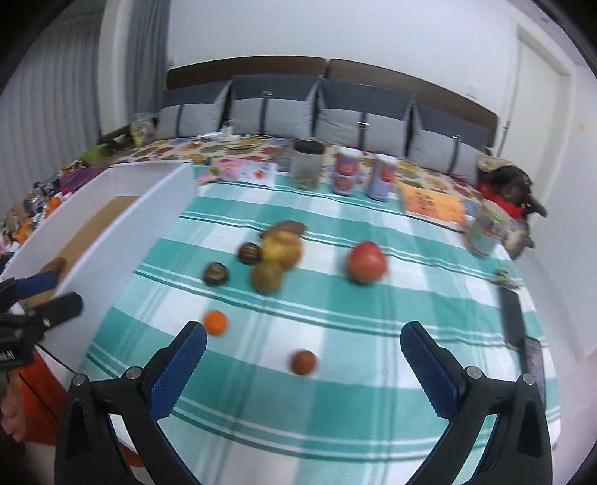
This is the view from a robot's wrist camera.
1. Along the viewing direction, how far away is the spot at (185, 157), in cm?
Approximately 97.1 cm.
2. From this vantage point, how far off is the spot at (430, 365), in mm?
Approximately 74 mm.
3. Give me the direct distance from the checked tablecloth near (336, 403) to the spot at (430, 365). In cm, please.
Approximately 19.7 cm.
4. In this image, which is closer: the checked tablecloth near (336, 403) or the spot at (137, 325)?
The checked tablecloth near (336, 403).
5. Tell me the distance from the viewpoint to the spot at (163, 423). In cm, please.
Approximately 17.5 cm.
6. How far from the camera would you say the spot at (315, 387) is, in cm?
Approximately 23.9 cm.
